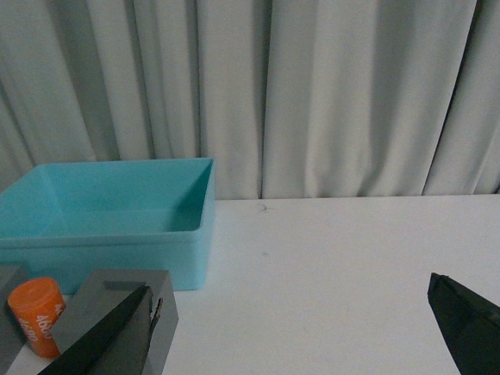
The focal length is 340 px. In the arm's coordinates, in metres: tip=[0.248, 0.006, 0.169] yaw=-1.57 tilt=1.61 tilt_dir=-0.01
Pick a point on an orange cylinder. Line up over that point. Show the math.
Orange cylinder: pixel (37, 303)
Where the gripper would land: below the image
Gap right in the image ≈ -0.231 m
Gap up in the image ≈ 0.188 m
Image right, in the arm's axes = (cos(yaw), sin(yaw)) = (cos(-1.57), sin(-1.57)) = (0.001, -1.000)
Image up, in the arm's axes = (-sin(yaw), cos(yaw)) = (1.000, 0.001)
Move = gap right * image right + gap up * image up = -0.231 * (0.001, -1.000) + 0.188 * (1.000, 0.001) = (0.188, 0.231) m
Target = tip + move = (0.248, 0.006) + (0.188, 0.231) = (0.436, 0.237) m
Distance to move = sqrt(0.188^2 + 0.231^2) = 0.298 m
Already lined up (within 0.02 m)? 0.298 >= 0.02, so no
